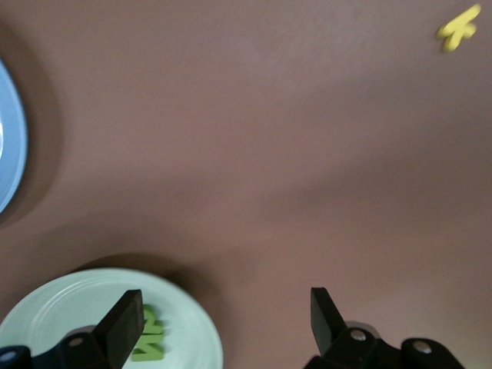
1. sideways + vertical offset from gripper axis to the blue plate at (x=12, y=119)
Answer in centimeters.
16.4 centimetres to the left and 10.2 centimetres up
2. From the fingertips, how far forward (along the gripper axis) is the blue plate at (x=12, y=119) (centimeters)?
7.0 centimetres
